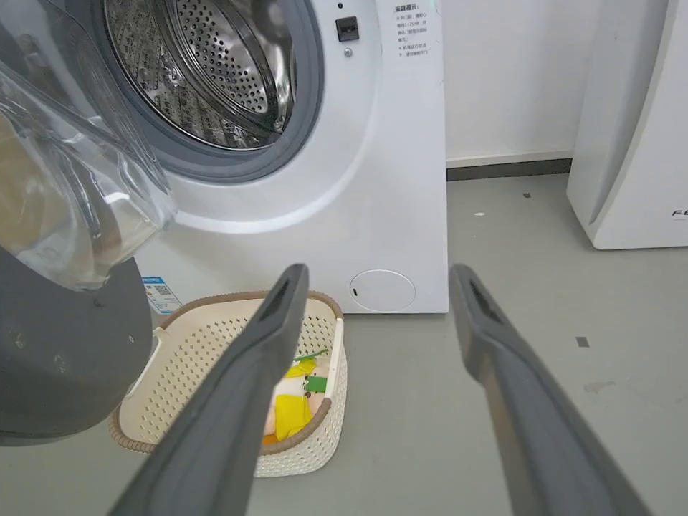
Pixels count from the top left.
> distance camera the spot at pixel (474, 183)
968 millimeters
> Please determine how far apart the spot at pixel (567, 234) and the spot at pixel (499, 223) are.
148 millimeters
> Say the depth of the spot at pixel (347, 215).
504 millimeters
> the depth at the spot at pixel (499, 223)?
813 millimeters
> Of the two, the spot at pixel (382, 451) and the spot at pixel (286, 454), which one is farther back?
the spot at pixel (382, 451)
